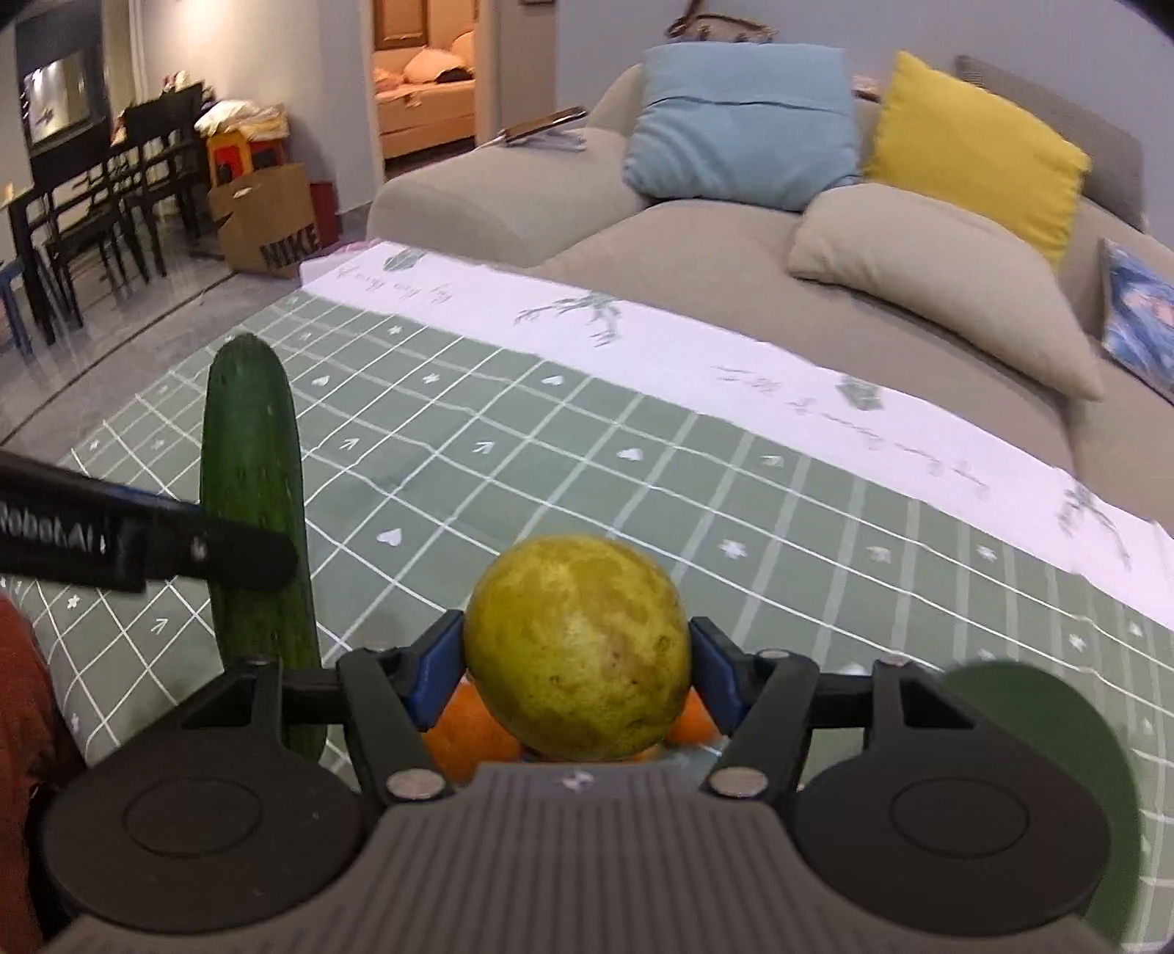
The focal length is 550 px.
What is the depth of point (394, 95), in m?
2.514
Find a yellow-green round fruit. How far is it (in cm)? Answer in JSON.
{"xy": [577, 637], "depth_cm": 10.9}
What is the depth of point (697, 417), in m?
0.425
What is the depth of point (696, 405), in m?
0.437
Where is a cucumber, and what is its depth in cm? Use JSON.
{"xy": [250, 459], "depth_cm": 14.1}
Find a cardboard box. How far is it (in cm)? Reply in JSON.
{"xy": [263, 213], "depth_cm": 144.8}
